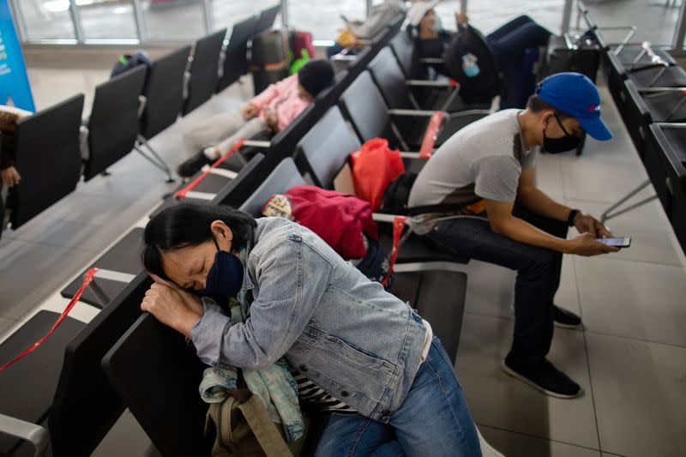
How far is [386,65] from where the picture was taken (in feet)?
11.3

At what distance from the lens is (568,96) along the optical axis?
72.0 inches

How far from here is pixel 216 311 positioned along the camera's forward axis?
1.26m

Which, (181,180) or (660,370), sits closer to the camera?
(660,370)

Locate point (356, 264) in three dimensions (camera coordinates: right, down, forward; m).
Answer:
(0.05, 0.13, 1.91)

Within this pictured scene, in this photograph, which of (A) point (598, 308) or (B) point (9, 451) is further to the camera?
(A) point (598, 308)

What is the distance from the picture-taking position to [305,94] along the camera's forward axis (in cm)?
294

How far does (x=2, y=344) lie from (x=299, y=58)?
12.8 feet

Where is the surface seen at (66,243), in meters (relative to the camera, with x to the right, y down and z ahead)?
(-1.66, 0.09, 3.26)

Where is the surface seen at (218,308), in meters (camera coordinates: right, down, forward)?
(-0.30, 0.19, 1.29)

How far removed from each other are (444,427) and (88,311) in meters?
1.28

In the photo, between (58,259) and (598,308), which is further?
(58,259)

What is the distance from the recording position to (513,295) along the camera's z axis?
2648mm

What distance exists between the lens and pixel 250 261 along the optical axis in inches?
49.7

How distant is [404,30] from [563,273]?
7.90ft

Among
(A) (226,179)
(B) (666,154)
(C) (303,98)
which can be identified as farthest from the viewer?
(C) (303,98)

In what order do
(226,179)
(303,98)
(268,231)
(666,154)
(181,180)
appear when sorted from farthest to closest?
(181,180)
(303,98)
(226,179)
(666,154)
(268,231)

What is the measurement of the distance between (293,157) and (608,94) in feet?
14.0

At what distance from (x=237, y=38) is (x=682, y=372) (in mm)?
4159

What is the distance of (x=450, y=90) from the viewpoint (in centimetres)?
412

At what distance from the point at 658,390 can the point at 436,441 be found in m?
1.31

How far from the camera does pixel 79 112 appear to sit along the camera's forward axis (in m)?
2.77

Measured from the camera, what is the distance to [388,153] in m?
2.47
